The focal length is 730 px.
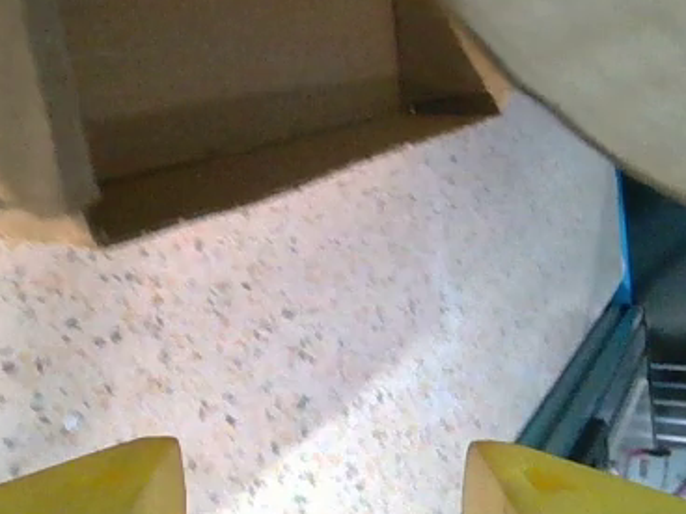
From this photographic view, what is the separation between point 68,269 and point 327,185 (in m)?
0.105

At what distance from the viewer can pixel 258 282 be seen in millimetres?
206

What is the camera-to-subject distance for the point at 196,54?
0.604 ft

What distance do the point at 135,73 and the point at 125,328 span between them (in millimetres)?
60

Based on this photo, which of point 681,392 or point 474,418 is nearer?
point 474,418

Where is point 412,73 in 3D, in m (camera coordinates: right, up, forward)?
(0.027, 0.070, 0.275)

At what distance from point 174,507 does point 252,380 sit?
113mm

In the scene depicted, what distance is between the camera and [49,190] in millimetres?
105

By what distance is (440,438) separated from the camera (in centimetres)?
30.9

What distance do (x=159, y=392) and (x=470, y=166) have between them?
0.702ft

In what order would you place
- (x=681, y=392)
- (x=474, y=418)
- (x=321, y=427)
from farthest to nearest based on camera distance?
(x=681, y=392) → (x=474, y=418) → (x=321, y=427)

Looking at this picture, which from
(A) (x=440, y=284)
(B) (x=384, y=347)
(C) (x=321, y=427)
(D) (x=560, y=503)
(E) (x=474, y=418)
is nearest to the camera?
(D) (x=560, y=503)

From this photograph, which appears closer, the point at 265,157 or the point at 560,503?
the point at 560,503

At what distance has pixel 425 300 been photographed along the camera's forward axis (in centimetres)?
30.0

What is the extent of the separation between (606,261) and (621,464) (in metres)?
0.163

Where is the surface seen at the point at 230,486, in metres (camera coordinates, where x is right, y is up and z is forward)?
(-0.030, -0.061, 0.196)

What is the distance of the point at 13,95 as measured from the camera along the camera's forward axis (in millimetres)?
104

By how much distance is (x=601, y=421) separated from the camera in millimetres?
520

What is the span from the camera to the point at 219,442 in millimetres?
192

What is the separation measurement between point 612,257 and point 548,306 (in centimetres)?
18.2

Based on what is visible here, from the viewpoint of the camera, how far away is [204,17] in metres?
0.186

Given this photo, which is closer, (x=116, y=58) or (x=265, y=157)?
(x=116, y=58)

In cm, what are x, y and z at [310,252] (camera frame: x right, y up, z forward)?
(-1.0, 0.2, 22.9)
